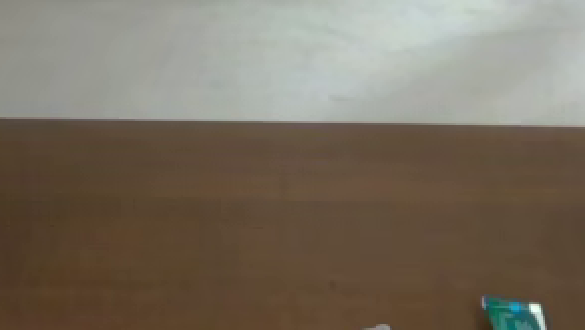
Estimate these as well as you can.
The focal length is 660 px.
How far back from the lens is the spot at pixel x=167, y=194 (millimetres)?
517 millimetres

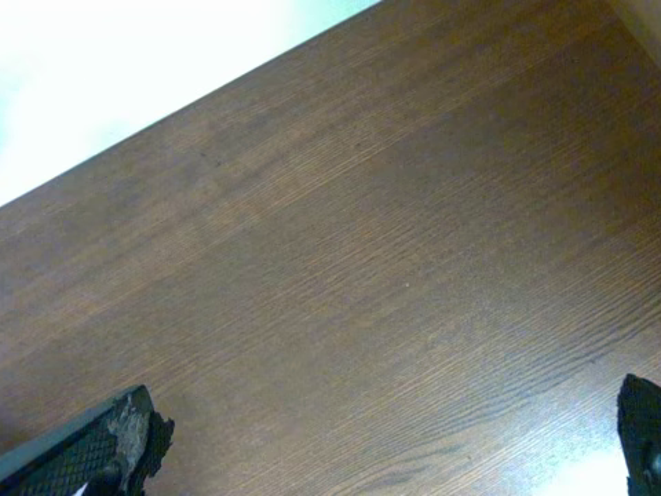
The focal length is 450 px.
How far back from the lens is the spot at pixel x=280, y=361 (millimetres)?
418 millimetres

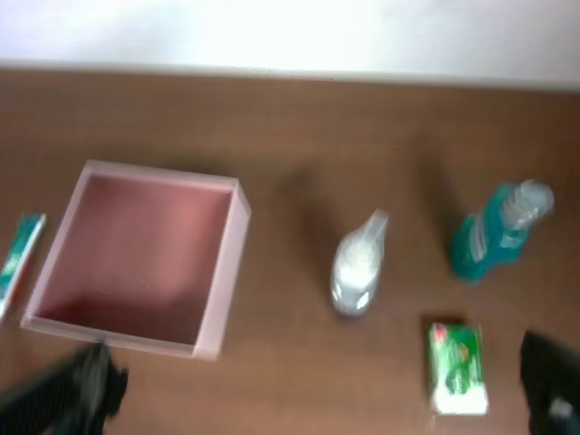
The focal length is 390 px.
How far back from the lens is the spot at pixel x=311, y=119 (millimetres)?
595 millimetres

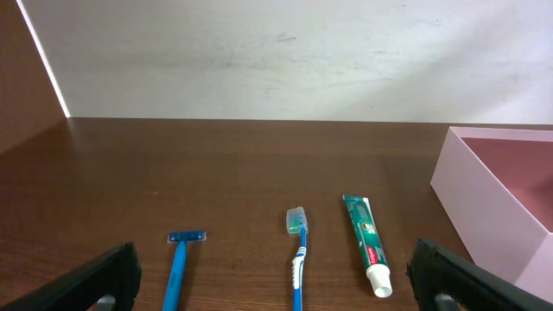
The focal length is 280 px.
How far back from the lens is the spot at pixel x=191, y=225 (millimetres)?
347 millimetres

